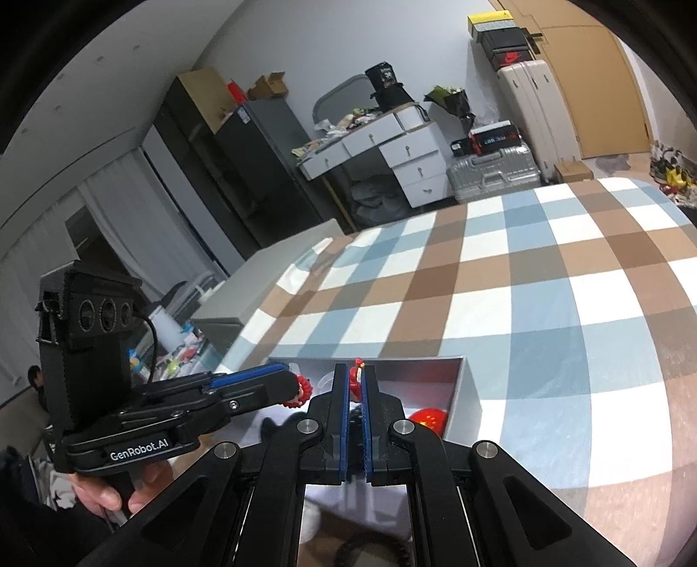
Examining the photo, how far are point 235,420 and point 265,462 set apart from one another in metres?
0.17

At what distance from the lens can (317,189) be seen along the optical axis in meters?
1.95

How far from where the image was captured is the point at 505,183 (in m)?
1.06

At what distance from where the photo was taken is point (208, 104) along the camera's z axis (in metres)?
1.68

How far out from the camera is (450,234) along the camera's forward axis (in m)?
0.39

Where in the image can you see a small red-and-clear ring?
(357, 371)

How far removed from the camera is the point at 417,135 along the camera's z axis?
131.3 cm

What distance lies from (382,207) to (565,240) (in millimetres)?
1723

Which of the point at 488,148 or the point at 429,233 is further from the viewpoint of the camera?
the point at 488,148

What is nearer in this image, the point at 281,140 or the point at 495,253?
the point at 495,253

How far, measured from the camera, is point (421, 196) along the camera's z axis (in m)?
1.58

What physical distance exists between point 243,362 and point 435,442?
39.9 centimetres

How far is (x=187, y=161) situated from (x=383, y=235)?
9.039 feet

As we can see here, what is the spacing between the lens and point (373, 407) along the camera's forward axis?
88mm

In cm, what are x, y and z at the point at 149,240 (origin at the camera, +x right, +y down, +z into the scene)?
(-251.3, -76.9, 250.6)

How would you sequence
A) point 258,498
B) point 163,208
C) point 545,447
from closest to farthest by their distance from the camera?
point 258,498 → point 545,447 → point 163,208

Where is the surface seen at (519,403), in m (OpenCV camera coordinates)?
(0.112, 0.068, 0.149)

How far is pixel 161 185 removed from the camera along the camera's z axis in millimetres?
2385
